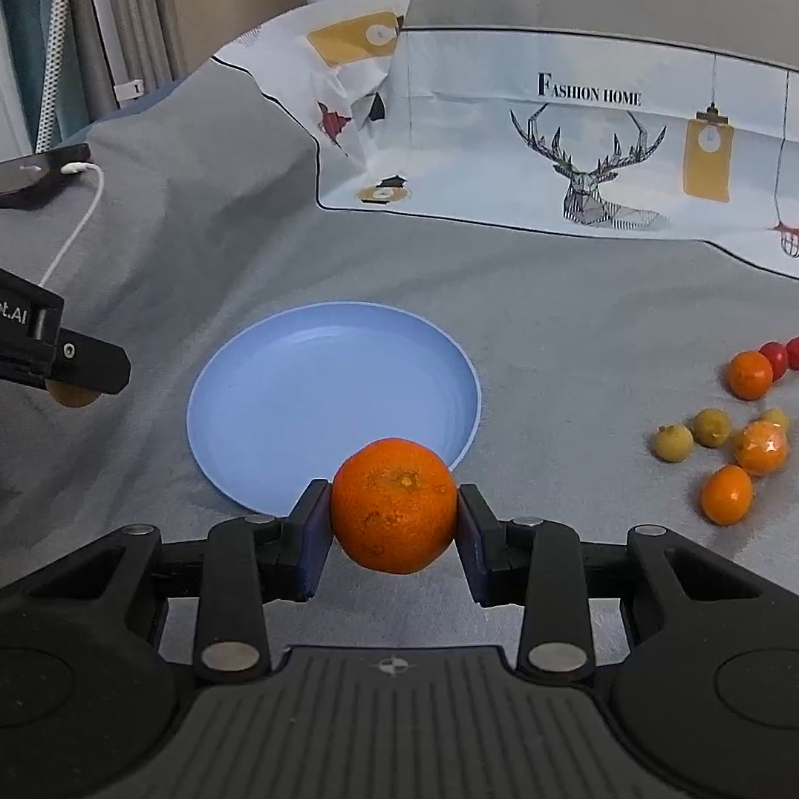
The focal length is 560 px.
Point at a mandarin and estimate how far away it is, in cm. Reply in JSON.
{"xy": [393, 515], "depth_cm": 11.9}
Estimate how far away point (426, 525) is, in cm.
12.0
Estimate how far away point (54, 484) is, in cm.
30.3
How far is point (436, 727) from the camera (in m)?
0.047
